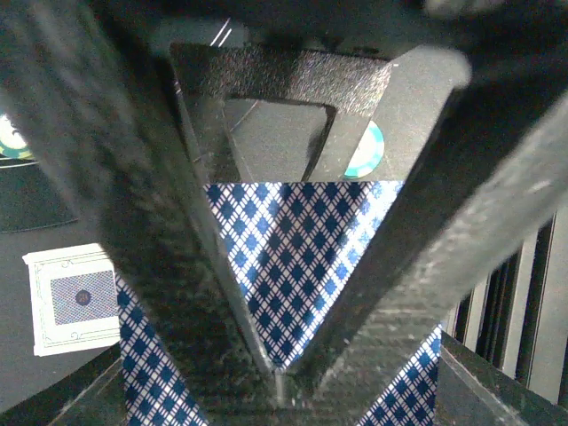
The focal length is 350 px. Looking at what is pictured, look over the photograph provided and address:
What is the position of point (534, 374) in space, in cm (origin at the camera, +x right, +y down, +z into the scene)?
(16.3, 10.4, 22.5)

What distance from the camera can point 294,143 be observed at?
238 mm

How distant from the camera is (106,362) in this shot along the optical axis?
0.06m

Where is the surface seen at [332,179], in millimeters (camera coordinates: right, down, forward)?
(16, -12, 115)

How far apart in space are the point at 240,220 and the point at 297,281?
16 mm

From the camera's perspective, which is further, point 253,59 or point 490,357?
point 490,357

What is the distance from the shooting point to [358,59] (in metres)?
0.10

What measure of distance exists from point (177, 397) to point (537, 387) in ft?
0.84

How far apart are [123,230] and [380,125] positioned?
0.751 ft

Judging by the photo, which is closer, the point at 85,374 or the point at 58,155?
the point at 58,155

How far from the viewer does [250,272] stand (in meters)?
0.07

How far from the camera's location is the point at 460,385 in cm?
6.5

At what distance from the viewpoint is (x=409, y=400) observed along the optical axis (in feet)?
0.23

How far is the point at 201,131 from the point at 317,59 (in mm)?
40

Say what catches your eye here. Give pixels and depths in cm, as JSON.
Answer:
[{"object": "deck", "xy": [302, 266], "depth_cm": 6.6}]

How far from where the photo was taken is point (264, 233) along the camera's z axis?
2.51 inches

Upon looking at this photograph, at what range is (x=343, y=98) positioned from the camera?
0.10 m

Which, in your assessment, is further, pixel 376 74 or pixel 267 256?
pixel 376 74
